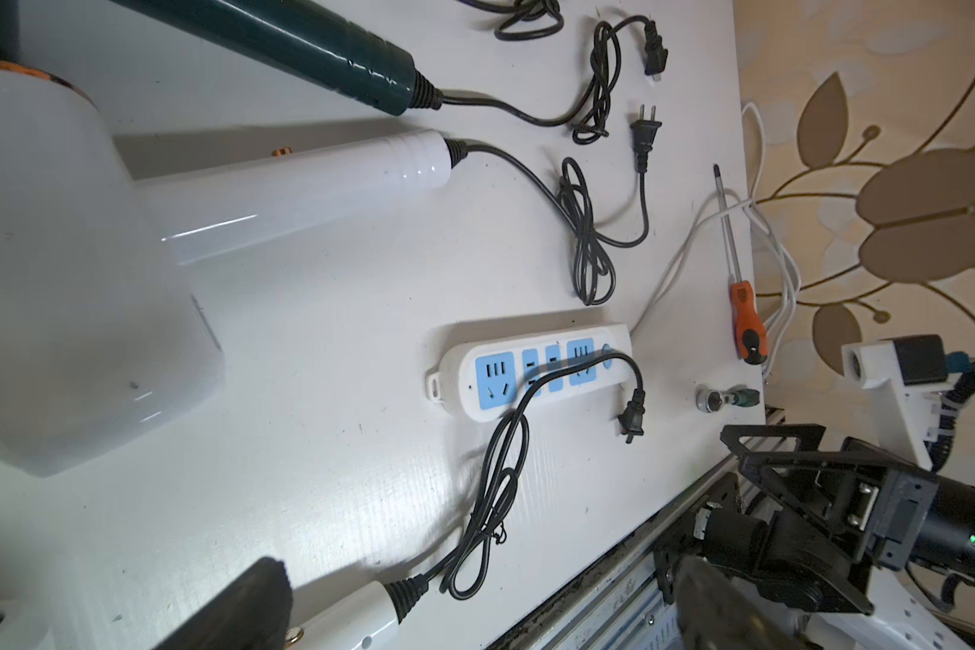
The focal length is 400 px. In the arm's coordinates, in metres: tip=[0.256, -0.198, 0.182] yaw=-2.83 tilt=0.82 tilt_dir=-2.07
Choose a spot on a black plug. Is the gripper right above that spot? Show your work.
Black plug: at (635, 410)
Going straight down, the gripper lands at: (304, 465)
Gap right in the picture ≈ 0.288 m
Gap up in the picture ≈ 0.017 m
Picture right, in the arm's axes = (cos(yaw), sin(yaw)) = (cos(-2.83), sin(-2.83)) = (-0.952, -0.307)
Picture up, in the arm's axes = (-sin(yaw), cos(yaw)) = (0.307, -0.952)
Move = gap right × picture right + gap up × picture up = 0.288 × (-0.952, -0.307) + 0.017 × (0.307, -0.952) = (-0.269, -0.105) m
New position = tip + move = (0.256, -0.198) + (-0.269, -0.105) = (-0.013, -0.303) m
Length of the move = √((-0.269)² + (-0.105)²) = 0.289 m
Lined up (within 0.02 m)? 0.289 ≥ 0.02, so no
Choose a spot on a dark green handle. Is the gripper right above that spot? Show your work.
Dark green handle: at (300, 38)
Going straight down, the gripper lands at: (304, 465)
Gap right in the picture ≈ -0.015 m
Gap up in the picture ≈ 0.204 m
Picture right, in the arm's axes = (cos(yaw), sin(yaw)) = (cos(-2.83), sin(-2.83)) = (-0.952, -0.307)
Picture up, in the arm's axes = (-sin(yaw), cos(yaw)) = (0.307, -0.952)
Move = gap right × picture right + gap up × picture up = -0.015 × (-0.952, -0.307) + 0.204 × (0.307, -0.952) = (0.077, -0.190) m
New position = tip + move = (0.256, -0.198) + (0.077, -0.190) = (0.333, -0.388) m
Length of the move = √(0.077² + (-0.190)²) = 0.205 m
Lined up (within 0.02 m)? 0.205 ≥ 0.02, so no
